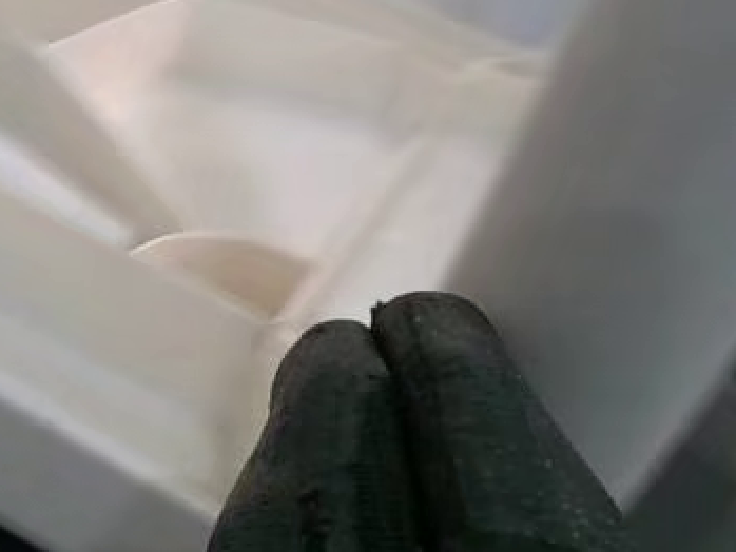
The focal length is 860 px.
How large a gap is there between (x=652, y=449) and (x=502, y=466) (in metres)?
0.04

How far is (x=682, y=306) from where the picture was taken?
3.53 inches

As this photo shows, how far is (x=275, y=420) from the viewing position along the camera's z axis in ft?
0.25

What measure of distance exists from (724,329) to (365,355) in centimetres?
3.8

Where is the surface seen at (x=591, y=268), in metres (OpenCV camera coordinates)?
(0.023, -0.001, 0.091)

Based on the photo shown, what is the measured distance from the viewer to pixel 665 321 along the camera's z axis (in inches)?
3.58

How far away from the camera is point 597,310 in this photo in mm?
92

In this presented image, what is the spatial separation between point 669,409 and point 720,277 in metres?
0.02

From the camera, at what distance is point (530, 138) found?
0.09m

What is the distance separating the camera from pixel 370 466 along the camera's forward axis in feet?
0.22

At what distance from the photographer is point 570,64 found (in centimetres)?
8.8

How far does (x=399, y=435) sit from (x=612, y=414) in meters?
0.04

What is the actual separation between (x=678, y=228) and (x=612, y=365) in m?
0.02

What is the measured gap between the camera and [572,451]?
0.07 meters

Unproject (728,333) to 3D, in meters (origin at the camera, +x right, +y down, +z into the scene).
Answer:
(0.037, 0.006, 0.090)

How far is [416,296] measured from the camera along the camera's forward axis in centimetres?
9.1

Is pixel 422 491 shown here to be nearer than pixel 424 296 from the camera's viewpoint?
Yes

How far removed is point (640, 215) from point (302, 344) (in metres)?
0.04

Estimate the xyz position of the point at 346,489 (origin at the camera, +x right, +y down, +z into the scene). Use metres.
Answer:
(-0.002, 0.016, 0.064)
